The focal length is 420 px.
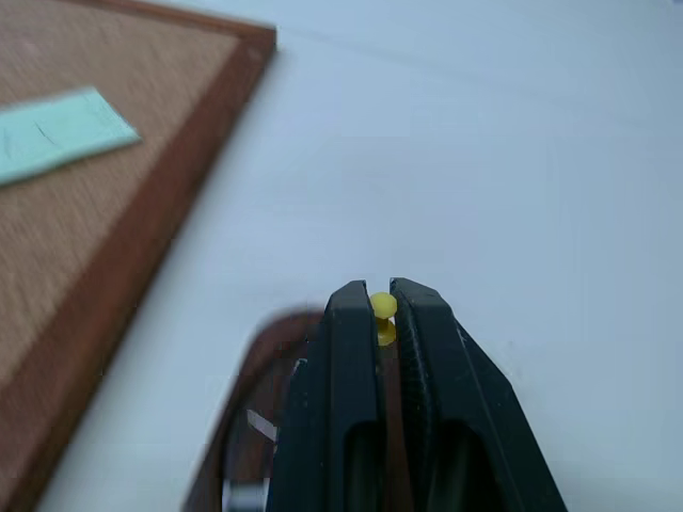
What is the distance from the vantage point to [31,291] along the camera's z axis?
133 millimetres

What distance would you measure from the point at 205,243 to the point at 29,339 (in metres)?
0.07

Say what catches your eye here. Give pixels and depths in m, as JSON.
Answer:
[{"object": "yellow pushpin", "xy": [382, 308], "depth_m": 0.091}]

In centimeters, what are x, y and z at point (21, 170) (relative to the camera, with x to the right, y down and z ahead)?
(-12.3, -3.4, 16.3)

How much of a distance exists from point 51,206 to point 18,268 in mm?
29

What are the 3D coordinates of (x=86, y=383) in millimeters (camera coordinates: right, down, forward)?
(-73, 37, 122)

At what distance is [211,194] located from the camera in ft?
0.60

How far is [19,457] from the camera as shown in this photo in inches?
4.08

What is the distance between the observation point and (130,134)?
0.19 m

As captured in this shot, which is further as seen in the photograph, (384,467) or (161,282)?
(161,282)

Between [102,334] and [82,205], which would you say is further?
[82,205]

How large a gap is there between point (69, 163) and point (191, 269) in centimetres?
7.0

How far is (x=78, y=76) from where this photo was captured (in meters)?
0.21

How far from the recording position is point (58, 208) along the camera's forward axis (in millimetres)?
155

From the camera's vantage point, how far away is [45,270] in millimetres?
138

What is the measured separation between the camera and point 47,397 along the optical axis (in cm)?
11.3

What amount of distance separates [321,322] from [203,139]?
0.14 meters

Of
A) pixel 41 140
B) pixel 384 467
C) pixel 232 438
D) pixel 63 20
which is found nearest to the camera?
pixel 384 467
